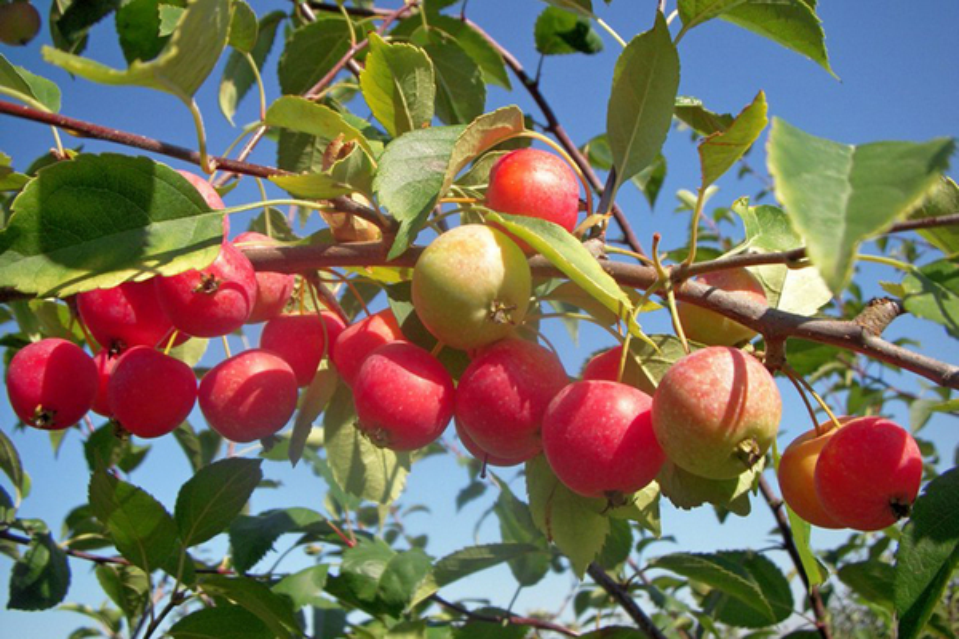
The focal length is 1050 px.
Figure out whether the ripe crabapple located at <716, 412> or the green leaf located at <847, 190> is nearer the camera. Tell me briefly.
Looks like the green leaf.
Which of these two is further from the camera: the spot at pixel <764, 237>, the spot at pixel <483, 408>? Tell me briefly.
The spot at pixel <764, 237>, by depth.
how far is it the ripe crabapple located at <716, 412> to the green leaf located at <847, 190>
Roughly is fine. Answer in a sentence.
They're about 7 centimetres apart.
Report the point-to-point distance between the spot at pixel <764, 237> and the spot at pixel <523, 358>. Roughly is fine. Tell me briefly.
~10 centimetres
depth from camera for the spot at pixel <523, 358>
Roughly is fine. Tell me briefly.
Looks like 30 centimetres.
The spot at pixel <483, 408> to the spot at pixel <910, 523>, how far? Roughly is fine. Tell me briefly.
12 centimetres or so.
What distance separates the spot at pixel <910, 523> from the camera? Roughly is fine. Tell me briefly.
29 centimetres or so.
